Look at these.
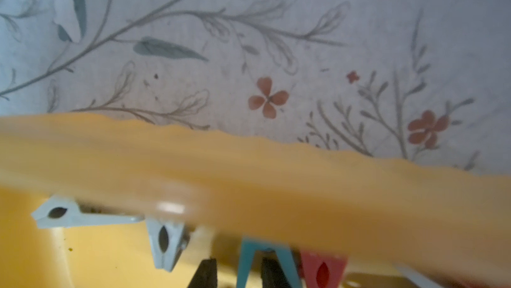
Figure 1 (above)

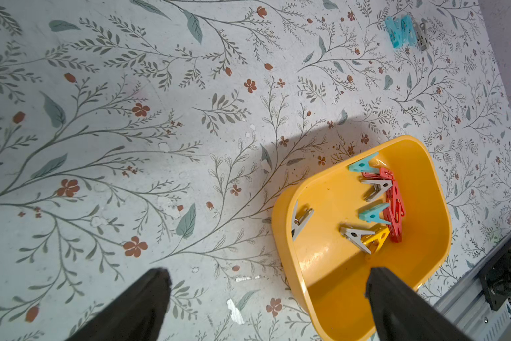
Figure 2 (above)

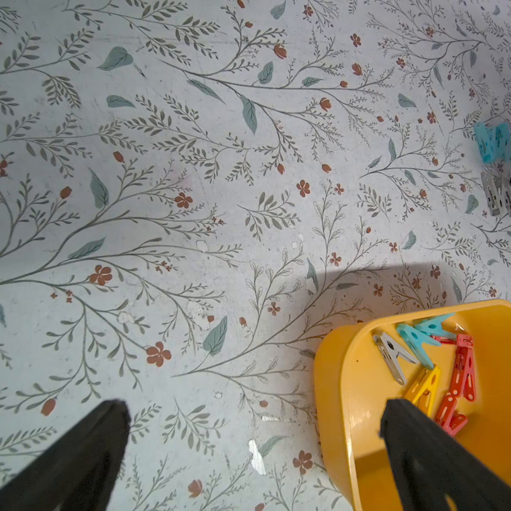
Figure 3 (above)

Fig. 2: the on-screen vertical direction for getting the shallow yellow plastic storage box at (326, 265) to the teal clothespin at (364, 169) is up
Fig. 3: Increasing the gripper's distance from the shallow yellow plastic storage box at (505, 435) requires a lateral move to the left.
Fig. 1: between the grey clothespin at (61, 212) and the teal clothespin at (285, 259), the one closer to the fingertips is the teal clothespin.
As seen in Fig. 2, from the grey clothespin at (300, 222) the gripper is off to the left.
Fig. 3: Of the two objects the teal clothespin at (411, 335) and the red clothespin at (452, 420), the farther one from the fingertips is the red clothespin.
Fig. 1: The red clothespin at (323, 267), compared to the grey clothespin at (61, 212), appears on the right side in the image.
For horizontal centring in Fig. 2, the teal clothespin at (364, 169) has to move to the left.
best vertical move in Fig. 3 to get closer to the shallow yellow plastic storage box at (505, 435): down
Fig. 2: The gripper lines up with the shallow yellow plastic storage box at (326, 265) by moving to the right.
